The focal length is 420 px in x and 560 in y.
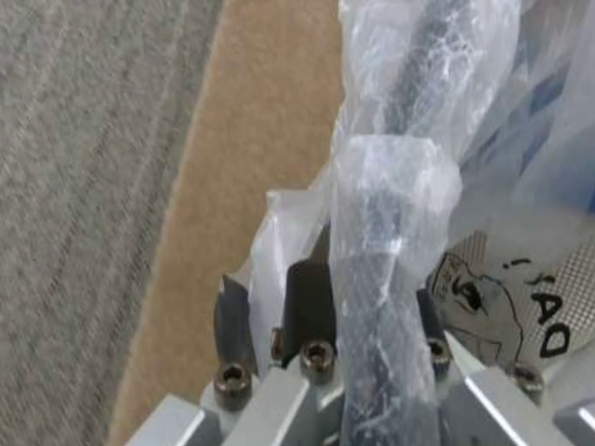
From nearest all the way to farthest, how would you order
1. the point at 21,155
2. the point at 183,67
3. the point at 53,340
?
the point at 53,340 → the point at 21,155 → the point at 183,67

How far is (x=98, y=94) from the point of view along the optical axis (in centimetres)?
44.0

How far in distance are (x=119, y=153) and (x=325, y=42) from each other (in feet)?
0.799

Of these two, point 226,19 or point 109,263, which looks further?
point 226,19

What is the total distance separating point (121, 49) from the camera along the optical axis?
0.460 metres

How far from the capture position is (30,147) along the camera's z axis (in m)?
0.410

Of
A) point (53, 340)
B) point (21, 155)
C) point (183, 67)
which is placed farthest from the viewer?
point (183, 67)

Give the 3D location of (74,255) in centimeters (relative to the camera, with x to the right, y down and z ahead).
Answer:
(-20.2, 2.2, 38.4)

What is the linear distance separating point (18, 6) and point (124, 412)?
343 millimetres

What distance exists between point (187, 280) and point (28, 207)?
157mm

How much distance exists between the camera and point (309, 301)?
0.379 ft

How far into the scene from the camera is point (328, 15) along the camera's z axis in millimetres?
509

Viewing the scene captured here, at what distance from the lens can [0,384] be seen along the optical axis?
0.340 m

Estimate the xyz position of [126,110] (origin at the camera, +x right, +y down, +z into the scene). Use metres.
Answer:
(-0.175, -0.086, 0.439)

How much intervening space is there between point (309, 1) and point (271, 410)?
0.489 meters

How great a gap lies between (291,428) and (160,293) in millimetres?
322

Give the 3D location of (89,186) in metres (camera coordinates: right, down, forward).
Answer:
(-0.199, -0.026, 0.407)

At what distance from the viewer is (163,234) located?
39.4cm

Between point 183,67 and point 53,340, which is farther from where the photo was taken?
point 183,67

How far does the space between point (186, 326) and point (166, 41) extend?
24.5 cm

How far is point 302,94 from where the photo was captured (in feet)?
1.528

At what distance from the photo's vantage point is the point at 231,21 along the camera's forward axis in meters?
0.485

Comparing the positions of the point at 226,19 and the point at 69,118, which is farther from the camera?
the point at 226,19
